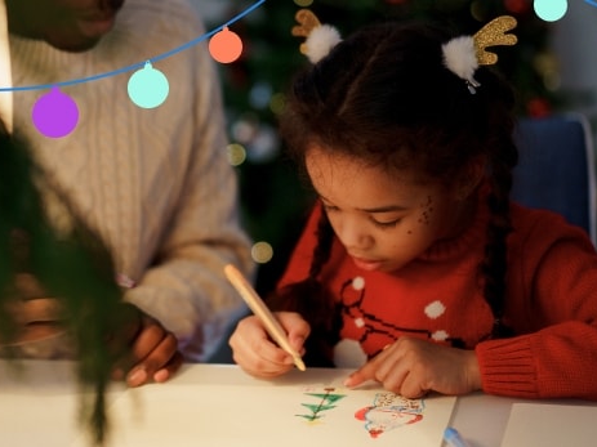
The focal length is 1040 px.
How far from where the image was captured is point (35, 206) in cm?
44

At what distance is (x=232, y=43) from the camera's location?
1096 mm

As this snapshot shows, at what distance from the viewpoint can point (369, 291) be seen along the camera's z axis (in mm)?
1283

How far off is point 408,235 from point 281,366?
0.19m

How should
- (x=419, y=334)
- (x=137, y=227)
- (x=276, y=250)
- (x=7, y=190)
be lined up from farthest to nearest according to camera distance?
1. (x=276, y=250)
2. (x=137, y=227)
3. (x=419, y=334)
4. (x=7, y=190)

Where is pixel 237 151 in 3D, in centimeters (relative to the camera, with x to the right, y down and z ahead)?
(-16, -19, 274)

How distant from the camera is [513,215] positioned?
49.8 inches

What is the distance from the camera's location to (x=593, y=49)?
3153mm

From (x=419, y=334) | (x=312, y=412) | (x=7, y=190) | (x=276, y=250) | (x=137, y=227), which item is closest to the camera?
(x=7, y=190)

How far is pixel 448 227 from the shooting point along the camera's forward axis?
1.22m

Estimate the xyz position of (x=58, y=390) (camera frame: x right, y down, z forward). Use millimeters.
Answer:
(-241, 168, 1035)

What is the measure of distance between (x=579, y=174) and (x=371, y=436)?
0.75 m

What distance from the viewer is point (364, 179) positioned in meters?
1.08

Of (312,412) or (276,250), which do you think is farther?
(276,250)

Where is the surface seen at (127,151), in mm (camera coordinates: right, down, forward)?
(-241, -102, 1452)

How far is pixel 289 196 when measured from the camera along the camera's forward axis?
2.73 m

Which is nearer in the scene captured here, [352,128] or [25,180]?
[25,180]

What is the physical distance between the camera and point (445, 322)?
123cm

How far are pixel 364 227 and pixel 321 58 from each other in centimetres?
22

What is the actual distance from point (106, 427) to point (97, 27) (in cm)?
18

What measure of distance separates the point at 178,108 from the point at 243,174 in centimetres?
128

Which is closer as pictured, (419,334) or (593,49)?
(419,334)

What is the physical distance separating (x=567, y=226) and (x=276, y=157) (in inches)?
61.2
